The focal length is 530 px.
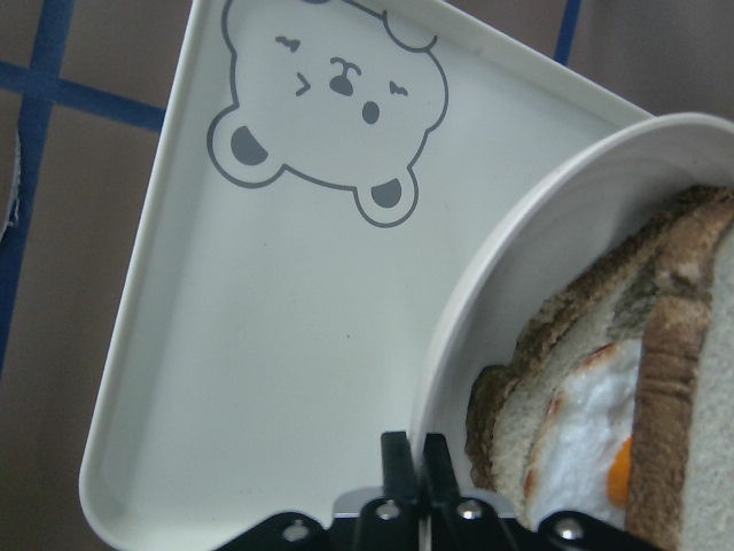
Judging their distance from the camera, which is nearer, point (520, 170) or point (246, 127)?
point (246, 127)

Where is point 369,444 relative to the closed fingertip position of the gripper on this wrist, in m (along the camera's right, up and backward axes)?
(-0.013, -0.028, -0.110)

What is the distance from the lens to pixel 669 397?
0.155 meters

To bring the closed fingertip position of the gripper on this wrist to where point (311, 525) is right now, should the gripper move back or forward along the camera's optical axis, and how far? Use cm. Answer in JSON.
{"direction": "back", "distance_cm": 5.2}

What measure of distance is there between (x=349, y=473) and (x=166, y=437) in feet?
0.298

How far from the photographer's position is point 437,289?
0.282 meters

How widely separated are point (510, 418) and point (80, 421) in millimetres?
169

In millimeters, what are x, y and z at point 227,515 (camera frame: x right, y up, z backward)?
(-64, -107, -239)

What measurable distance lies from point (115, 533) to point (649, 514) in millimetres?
195

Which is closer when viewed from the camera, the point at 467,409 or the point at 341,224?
the point at 467,409

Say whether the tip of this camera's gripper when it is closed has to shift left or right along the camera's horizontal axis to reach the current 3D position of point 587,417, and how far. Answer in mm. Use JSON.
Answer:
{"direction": "right", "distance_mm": 56}

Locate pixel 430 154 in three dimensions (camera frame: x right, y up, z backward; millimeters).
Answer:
(31, 63, -273)

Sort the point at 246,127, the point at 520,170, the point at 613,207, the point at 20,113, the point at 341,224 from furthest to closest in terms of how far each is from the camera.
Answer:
1. the point at 520,170
2. the point at 341,224
3. the point at 246,127
4. the point at 20,113
5. the point at 613,207

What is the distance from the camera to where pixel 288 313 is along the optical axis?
24.7cm

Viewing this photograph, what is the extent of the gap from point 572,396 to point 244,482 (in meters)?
0.154

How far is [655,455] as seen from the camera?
6.11 inches

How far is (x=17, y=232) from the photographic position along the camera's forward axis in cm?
20.2

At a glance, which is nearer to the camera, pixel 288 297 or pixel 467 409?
pixel 467 409

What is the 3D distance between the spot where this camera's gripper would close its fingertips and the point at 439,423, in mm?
16

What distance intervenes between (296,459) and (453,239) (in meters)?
0.137

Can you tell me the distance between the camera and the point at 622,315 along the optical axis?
168 millimetres

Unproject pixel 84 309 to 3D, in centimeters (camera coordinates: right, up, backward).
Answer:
(-11.5, -1.3, -21.3)

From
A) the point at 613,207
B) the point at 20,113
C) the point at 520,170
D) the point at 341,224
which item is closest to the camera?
the point at 613,207

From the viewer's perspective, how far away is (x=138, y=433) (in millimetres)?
222

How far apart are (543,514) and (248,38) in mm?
217

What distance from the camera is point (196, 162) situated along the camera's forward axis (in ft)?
0.735

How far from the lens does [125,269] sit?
0.716 ft
